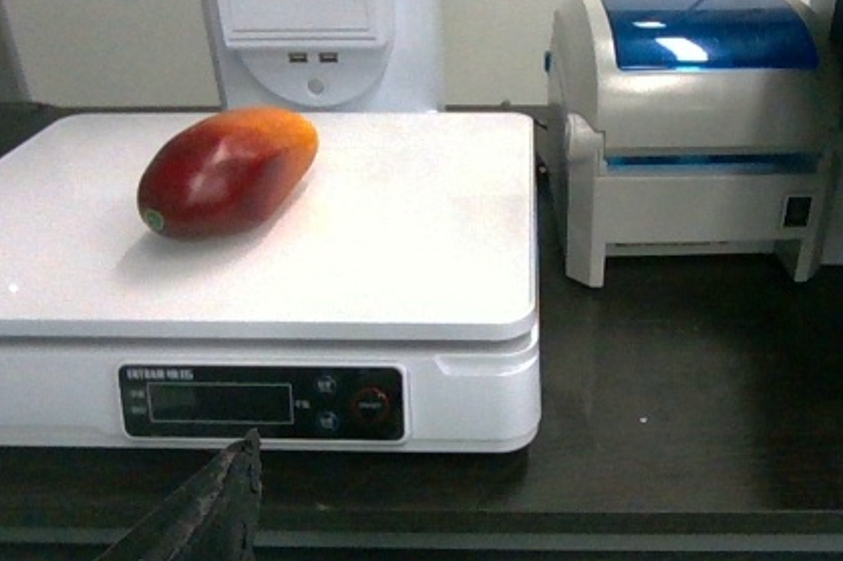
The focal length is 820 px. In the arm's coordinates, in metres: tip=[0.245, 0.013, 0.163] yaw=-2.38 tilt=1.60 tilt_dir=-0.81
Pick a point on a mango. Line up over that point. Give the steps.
Mango: at (226, 171)
Going straight down, the gripper lands: below the picture
Offset right in the picture ≈ -0.152 m
Offset up in the picture ≈ 0.297 m
Picture right, in the arm's axes = (cos(yaw), sin(yaw)) = (cos(-2.38), sin(-2.38)) = (-0.724, -0.690)
Picture up, in the arm's axes = (-sin(yaw), cos(yaw)) = (0.690, -0.724)
Move = offset right · picture right + offset up · picture up = -0.152 · (-0.724, -0.690) + 0.297 · (0.690, -0.724) = (0.315, -0.110) m
Goal = tip + move = (0.245, 0.013) + (0.315, -0.110) = (0.560, -0.097) m
Length of the move = √(0.315² + (-0.110)²) = 0.334 m
Lined up before moving (within 0.02 m)? 0.334 ≥ 0.02, so no
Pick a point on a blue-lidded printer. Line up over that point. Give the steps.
Blue-lidded printer: at (691, 99)
Going straight down, the gripper lands: below the picture
Offset right in the picture ≈ 0.094 m
Offset up in the picture ≈ 0.405 m
Picture right, in the arm's axes = (cos(yaw), sin(yaw)) = (cos(-2.38), sin(-2.38)) = (-0.724, -0.690)
Picture up, in the arm's axes = (-sin(yaw), cos(yaw)) = (0.690, -0.724)
Move = offset right · picture right + offset up · picture up = 0.094 · (-0.724, -0.690) + 0.405 · (0.690, -0.724) = (0.211, -0.358) m
Goal = tip + move = (0.245, 0.013) + (0.211, -0.358) = (0.456, -0.345) m
Length of the move = √(0.211² + (-0.358)²) = 0.416 m
Lined up before moving (within 0.02 m)? 0.416 ≥ 0.02, so no
